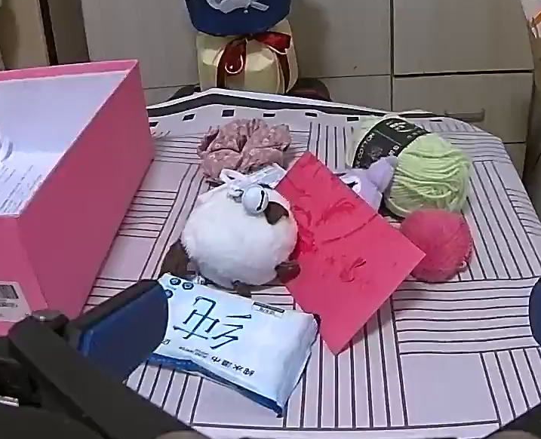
1. Distance from camera: which is greater, the point at (476, 95) or the point at (198, 309)?
1) the point at (476, 95) 2) the point at (198, 309)
1
2. the point at (470, 33) further from lens than the point at (367, 266)
1) Yes 2) No
1
3. I'd like to know the distance between the point at (476, 95) and the point at (367, 266).
1) 1029mm 2) 2674mm 3) 1659mm
1
4. Compute the depth of the point at (210, 414) in camera coordinates.
1) 212mm 2) 831mm 3) 527mm 4) 335mm
4
5. How far off is the point at (301, 268) from whoever took this picture?
1) 432mm 2) 934mm
1
6. If I'm looking through this camera, how far away is the point at (482, 430)?
1) 165mm 2) 302mm
2
